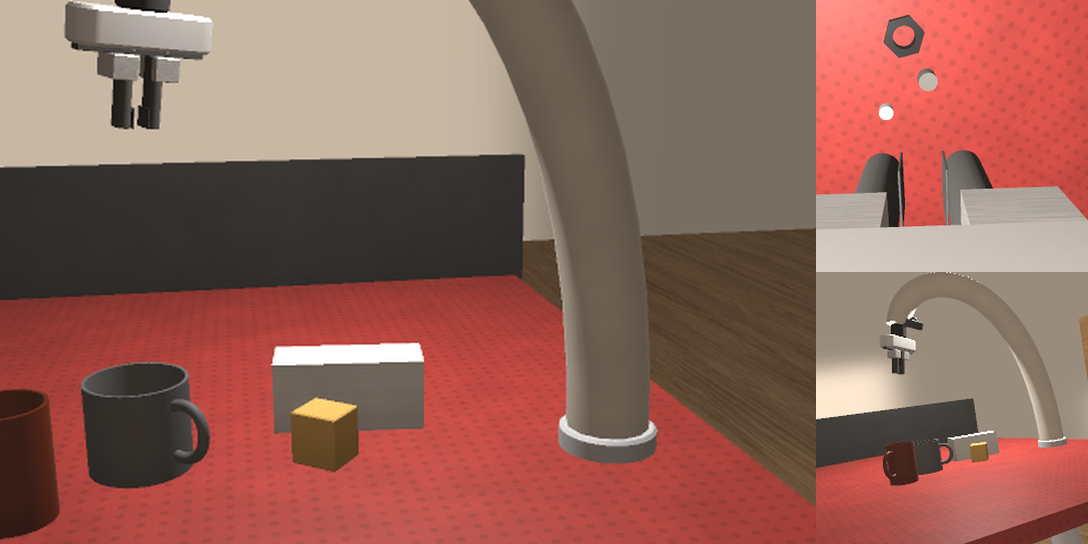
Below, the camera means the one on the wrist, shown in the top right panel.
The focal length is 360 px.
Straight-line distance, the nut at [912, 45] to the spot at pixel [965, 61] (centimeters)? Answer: 6.9
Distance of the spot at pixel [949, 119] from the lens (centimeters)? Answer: 44.6
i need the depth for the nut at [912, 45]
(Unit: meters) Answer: 0.384
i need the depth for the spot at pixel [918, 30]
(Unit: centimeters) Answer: 37.8
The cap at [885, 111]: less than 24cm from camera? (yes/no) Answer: no
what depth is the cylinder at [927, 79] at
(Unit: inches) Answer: 15.8
